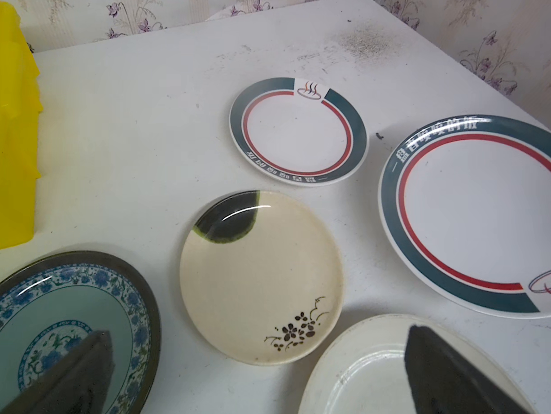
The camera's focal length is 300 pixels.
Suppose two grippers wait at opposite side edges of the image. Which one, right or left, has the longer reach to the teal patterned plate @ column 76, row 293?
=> Right
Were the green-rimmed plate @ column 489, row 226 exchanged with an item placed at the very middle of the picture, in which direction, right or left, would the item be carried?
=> Right
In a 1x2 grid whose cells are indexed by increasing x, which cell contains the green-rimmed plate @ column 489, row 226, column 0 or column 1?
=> Column 1
